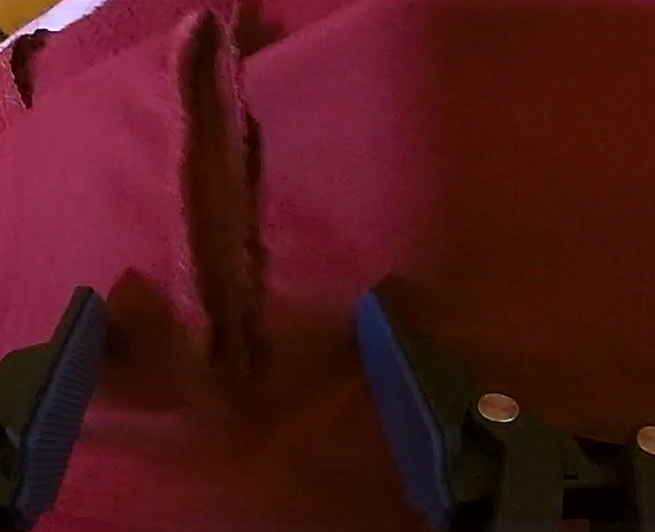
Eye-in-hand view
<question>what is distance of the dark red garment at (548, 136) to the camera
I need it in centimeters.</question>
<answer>Relative to the camera, the dark red garment at (548, 136) sits at a depth of 11.4cm.</answer>
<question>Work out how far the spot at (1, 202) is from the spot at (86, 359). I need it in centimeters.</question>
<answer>The distance of the spot at (1, 202) from the spot at (86, 359) is about 9.9cm.</answer>
